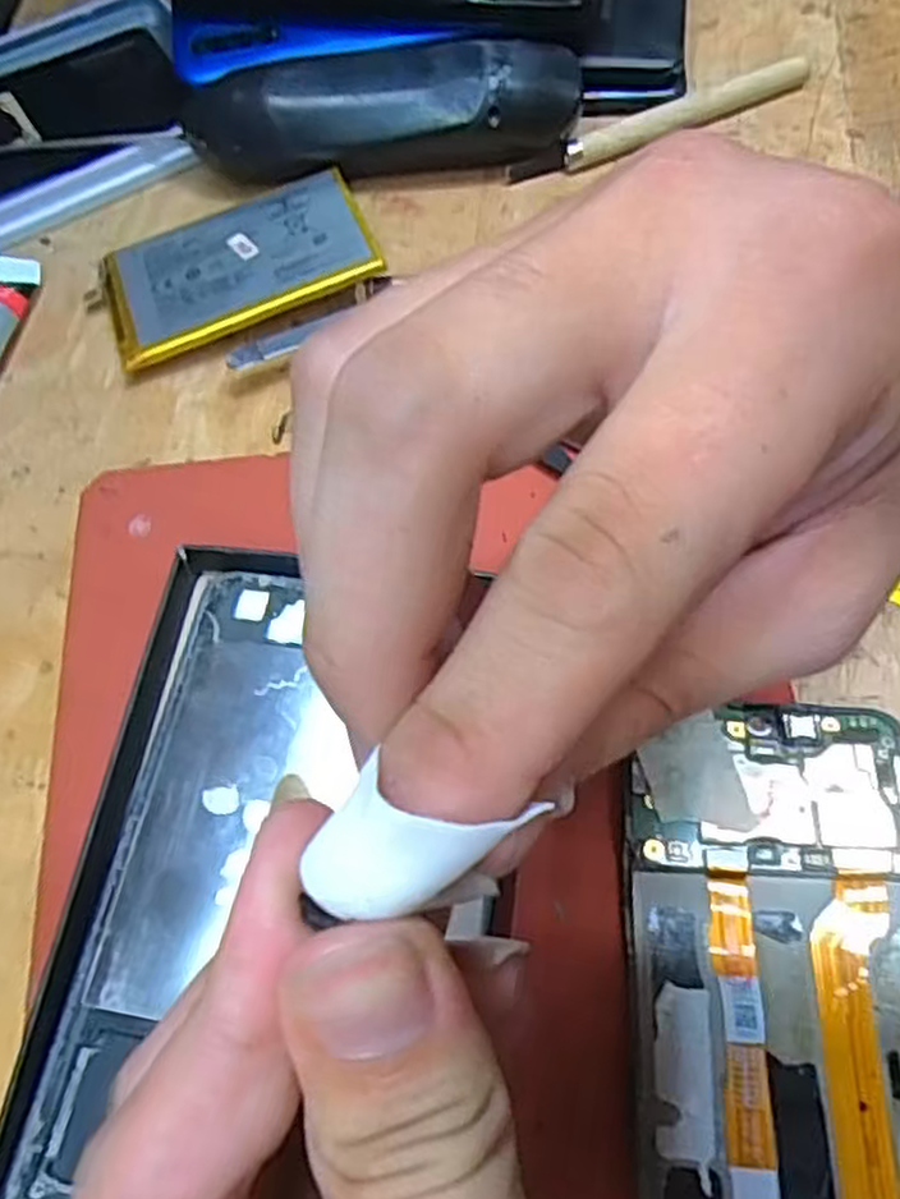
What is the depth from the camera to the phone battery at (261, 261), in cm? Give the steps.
Opposite edges: (112, 321), (363, 217)
Physical size across the line of sight ≈ 9.5 cm
Size in the image = √((363 - 112)² + (321 - 217)²) = 272 px
Focal length ≈ 910 px
Depth = focal length × physical size / size in the image = 910 × 9.5 / 272 = 31.8 cm
